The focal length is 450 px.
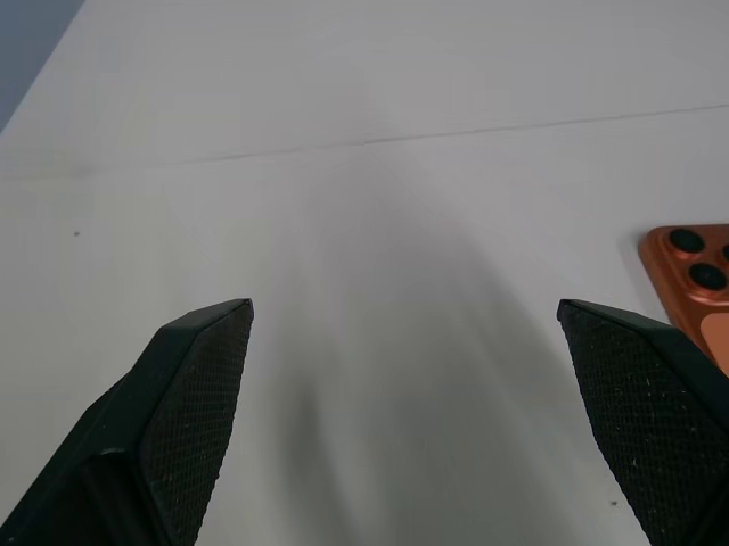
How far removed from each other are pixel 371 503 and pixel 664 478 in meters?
0.096

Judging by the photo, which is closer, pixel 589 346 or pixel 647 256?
pixel 589 346

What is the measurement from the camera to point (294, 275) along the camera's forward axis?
201mm

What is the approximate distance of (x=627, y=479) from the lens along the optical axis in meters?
0.076

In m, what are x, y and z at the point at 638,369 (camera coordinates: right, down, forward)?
(0.045, 0.016, 0.073)

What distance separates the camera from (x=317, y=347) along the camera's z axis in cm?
17.6

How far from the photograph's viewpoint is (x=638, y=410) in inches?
2.86

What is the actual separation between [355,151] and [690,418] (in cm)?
22.3

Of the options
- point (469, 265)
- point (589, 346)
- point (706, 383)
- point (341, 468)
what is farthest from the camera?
point (469, 265)

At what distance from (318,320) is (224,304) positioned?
8.6cm

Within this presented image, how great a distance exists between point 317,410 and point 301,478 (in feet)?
0.077

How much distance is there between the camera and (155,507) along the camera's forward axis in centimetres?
5.8

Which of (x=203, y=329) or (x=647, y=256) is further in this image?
(x=647, y=256)

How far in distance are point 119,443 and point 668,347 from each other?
0.080 m

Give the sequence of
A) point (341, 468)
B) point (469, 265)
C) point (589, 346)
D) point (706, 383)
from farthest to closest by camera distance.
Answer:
point (469, 265), point (341, 468), point (589, 346), point (706, 383)

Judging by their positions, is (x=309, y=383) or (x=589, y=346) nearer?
(x=589, y=346)

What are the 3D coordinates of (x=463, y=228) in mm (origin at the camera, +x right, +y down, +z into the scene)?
(46, -22, 213)

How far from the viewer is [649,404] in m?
0.070

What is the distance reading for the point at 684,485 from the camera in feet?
0.202

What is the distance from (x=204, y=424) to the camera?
73 millimetres

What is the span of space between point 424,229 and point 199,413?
15.9cm

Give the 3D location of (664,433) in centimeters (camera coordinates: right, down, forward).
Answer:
(4.5, 2.4, 6.6)

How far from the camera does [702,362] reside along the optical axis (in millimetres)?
66
